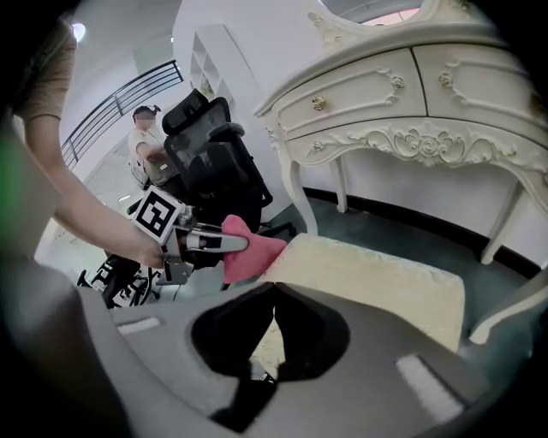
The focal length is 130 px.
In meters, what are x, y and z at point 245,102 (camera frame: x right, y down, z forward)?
(-0.239, -0.925, 0.809)

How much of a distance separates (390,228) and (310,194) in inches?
29.73

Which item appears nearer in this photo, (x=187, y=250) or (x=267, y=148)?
(x=187, y=250)

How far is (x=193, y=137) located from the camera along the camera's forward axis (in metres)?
0.672

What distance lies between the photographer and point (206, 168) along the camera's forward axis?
71.0 centimetres

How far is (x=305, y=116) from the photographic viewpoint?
27.4 centimetres

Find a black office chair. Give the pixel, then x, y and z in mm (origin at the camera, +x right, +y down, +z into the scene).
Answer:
[218, 167], at (-334, -302, 698)

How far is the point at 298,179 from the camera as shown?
54.5 cm

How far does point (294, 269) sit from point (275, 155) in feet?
3.525

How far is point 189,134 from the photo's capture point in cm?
66.6

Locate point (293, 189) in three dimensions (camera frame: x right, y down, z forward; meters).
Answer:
(0.078, -0.126, 0.554)

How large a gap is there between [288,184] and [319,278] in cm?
43.5

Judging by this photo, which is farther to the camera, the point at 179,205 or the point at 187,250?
the point at 187,250

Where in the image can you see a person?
(145, 141)

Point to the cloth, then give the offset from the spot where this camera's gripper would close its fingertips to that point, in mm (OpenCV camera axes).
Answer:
(250, 249), offset (-42, 8, 139)

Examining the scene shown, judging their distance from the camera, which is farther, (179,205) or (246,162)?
(246,162)

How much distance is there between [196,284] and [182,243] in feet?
3.840

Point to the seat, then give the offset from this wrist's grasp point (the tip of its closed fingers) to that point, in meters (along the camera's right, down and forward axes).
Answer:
(378, 281), offset (0.156, 0.039, 0.040)

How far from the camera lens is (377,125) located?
0.602 feet

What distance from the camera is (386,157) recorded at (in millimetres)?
510

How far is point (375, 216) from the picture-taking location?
2.426 feet
